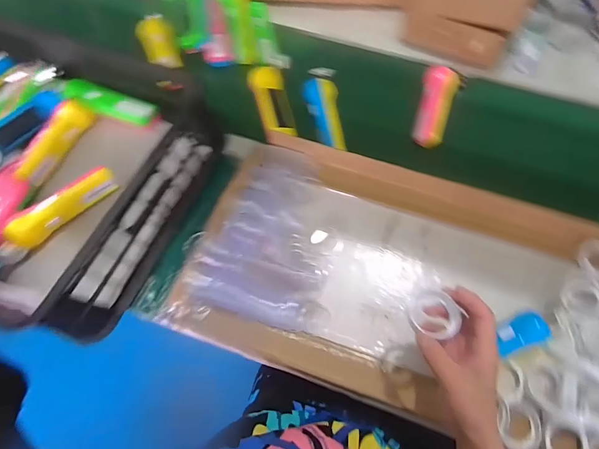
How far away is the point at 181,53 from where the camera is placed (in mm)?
743

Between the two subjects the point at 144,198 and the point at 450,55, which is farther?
the point at 450,55

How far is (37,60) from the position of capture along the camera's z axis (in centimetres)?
74.3

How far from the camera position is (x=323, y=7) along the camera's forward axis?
786 millimetres

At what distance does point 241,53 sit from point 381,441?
28.27 inches

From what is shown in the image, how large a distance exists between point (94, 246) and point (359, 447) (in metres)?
0.381

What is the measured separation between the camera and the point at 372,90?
0.667 m

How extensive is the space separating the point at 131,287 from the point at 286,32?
54.4cm

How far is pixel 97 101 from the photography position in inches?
26.20

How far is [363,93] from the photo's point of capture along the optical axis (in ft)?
2.217

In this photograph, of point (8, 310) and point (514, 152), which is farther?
point (514, 152)

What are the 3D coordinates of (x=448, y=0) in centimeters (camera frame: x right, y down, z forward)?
(28.7, -43.1, 65.4)

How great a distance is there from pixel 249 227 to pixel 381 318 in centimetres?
24.0

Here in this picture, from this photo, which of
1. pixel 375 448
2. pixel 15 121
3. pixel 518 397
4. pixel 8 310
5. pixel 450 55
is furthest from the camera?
pixel 450 55

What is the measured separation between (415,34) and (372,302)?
22.65 inches

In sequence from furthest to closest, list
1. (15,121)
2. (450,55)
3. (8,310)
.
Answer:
(450,55) → (15,121) → (8,310)

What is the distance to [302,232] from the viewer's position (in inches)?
21.96

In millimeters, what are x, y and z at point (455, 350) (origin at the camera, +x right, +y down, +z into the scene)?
(165, 132, 356)

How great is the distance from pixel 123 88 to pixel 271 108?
294 mm

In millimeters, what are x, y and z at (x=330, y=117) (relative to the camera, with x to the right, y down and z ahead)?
(57, -189, 624)

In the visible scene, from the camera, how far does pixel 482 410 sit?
310 millimetres

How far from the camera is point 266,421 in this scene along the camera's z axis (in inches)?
15.81

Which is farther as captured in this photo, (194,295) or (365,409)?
(194,295)
